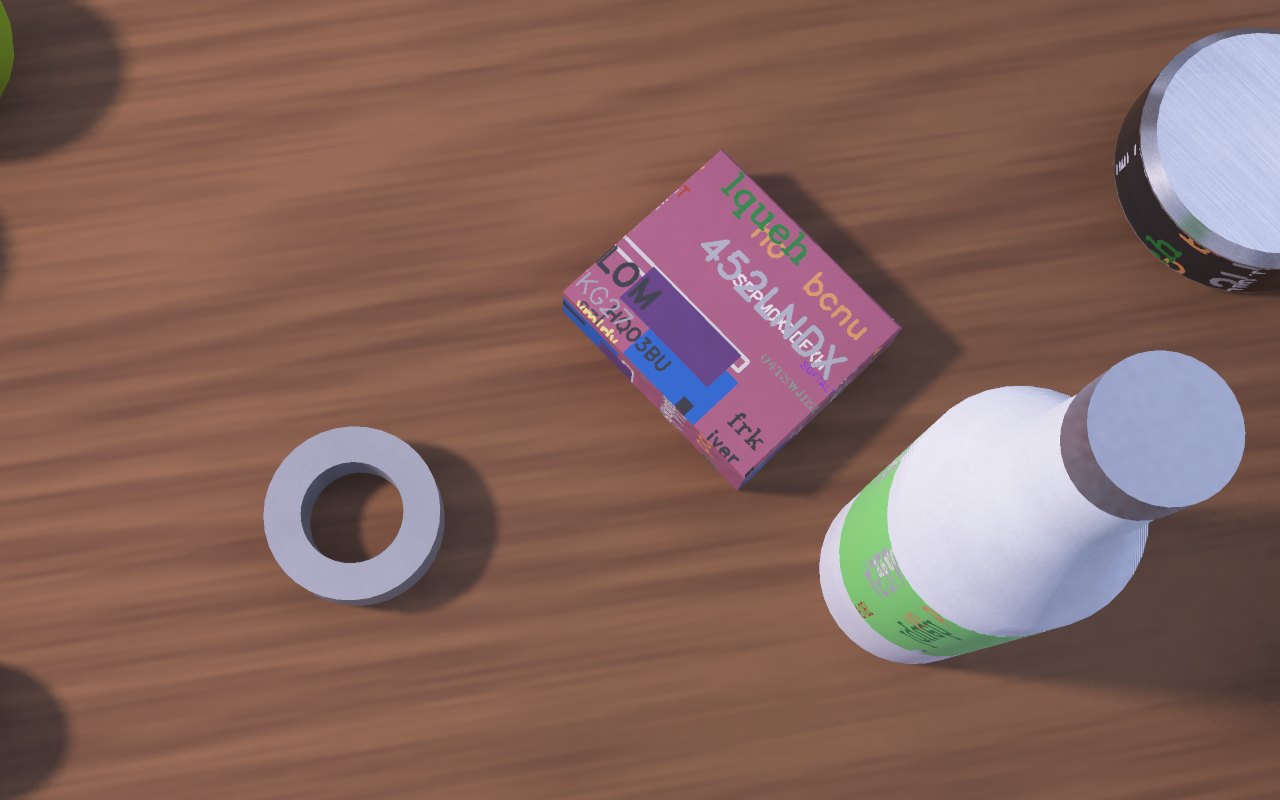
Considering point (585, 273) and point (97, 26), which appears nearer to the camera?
point (585, 273)

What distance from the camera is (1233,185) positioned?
52.2 centimetres

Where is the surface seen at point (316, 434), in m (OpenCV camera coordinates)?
(-0.106, 0.011, 0.527)

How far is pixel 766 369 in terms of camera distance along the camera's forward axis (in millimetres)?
512

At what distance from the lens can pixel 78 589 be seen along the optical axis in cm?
51.3

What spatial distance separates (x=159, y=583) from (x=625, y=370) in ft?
0.540

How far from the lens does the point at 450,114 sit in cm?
55.3

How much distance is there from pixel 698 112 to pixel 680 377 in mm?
104

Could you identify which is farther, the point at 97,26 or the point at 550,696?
the point at 97,26

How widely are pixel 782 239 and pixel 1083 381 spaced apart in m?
0.115

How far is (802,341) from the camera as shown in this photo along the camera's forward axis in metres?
0.515

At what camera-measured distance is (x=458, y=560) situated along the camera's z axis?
52.0 cm

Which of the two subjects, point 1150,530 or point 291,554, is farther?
point 1150,530

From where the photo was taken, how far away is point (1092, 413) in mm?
300

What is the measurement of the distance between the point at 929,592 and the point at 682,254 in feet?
0.541

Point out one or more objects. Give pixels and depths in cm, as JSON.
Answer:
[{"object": "box", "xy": [729, 318], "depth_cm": 51.5}, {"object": "bottle", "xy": [1026, 508], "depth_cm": 34.4}]

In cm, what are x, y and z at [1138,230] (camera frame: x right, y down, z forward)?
(17.0, -5.8, 54.7)

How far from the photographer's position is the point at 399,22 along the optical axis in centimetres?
56.0
